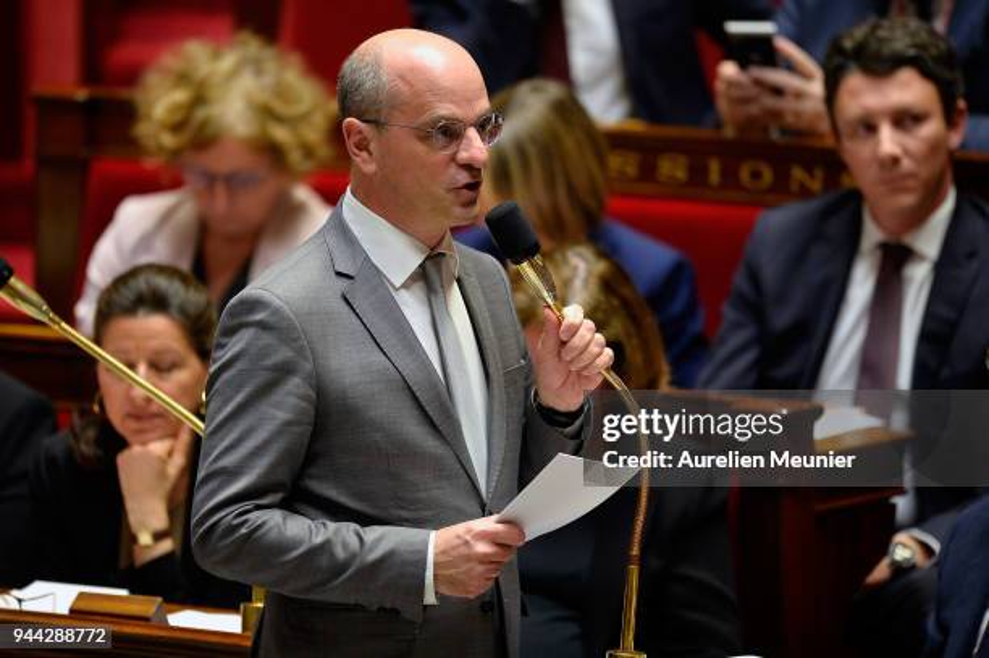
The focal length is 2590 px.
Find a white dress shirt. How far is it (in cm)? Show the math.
Pixel: (419, 317)
Edge pixels: (348, 188), (435, 602)
Apparent size = √((435 - 348)² + (602 - 188)²) = 423 px
True size ≈ 64.7 cm
Depth = focal length × true size / apparent size = 2590 × 64.7 / 423 = 396.2 cm
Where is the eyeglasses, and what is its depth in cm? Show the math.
Pixel: (453, 130)
Edge pixels: (359, 120), (500, 130)
Apparent size = √((500 - 359)² + (130 - 120)²) = 141 px
True size ≈ 21.1 cm
Depth = focal length × true size / apparent size = 2590 × 21.1 / 141 = 387.6 cm
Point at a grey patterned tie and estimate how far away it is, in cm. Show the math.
Pixel: (454, 367)
Edge pixels: (429, 256), (485, 490)
Apparent size = √((485 - 429)² + (490 - 256)²) = 241 px
True size ≈ 37.0 cm
Depth = focal length × true size / apparent size = 2590 × 37.0 / 241 = 397.6 cm
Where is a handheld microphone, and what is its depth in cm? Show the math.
Pixel: (522, 251)
Edge pixels: (496, 206), (561, 319)
Apparent size = √((561 - 496)² + (319 - 206)²) = 130 px
True size ≈ 19.4 cm
Depth = focal length × true size / apparent size = 2590 × 19.4 / 130 = 386.5 cm
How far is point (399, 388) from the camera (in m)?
3.882
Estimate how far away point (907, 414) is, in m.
4.571
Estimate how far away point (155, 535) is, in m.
5.195
